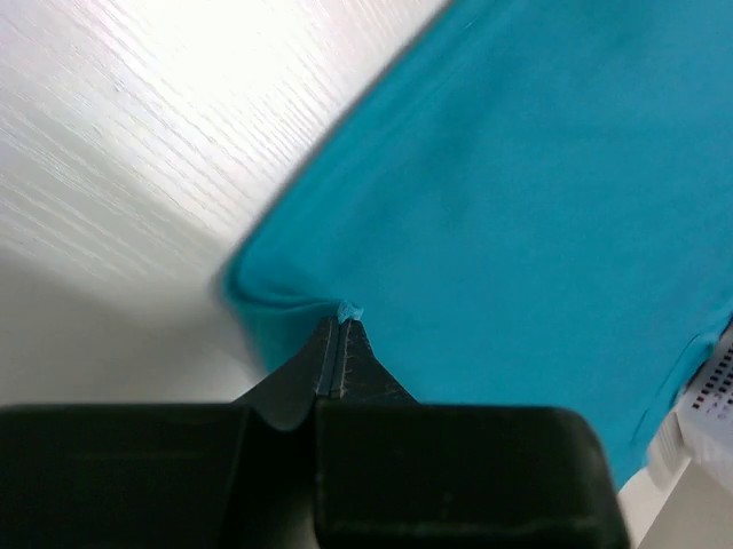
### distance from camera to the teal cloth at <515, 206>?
23.3 cm.

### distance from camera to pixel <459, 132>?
19.5 cm.

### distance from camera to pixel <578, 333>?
32.4 cm.

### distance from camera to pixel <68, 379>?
13.8 cm.

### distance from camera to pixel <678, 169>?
30.7 cm.

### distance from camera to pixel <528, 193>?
23.4 cm.

